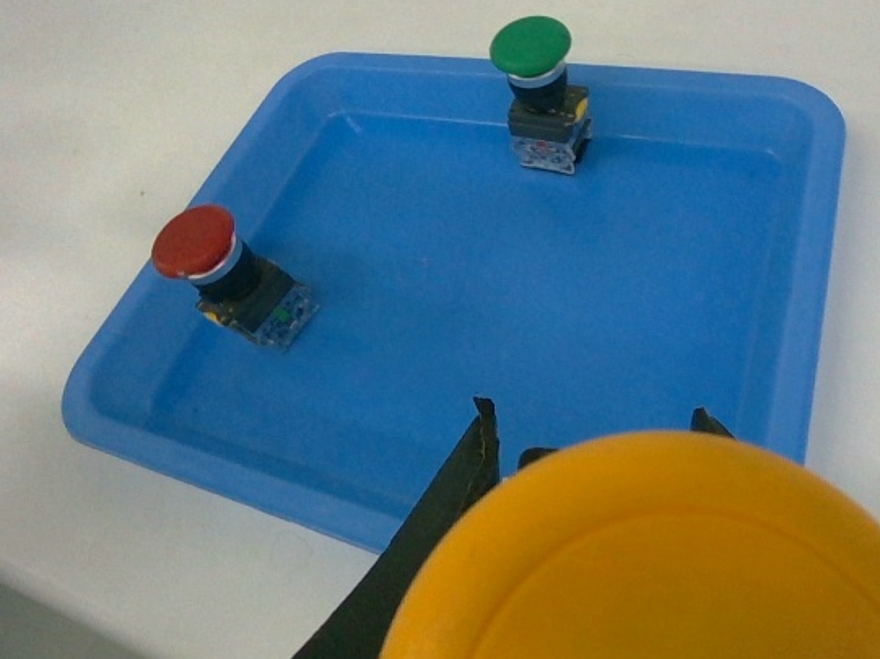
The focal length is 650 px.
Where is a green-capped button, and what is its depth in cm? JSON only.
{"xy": [532, 43], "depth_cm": 29.6}
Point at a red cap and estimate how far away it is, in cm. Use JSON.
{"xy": [192, 243], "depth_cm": 27.6}
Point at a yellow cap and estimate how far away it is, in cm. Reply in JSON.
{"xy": [641, 547], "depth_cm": 6.3}
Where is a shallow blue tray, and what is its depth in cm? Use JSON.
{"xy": [638, 290], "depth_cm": 30.2}
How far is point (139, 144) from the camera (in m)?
0.456
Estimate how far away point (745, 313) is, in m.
0.285
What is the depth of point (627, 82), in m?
0.335
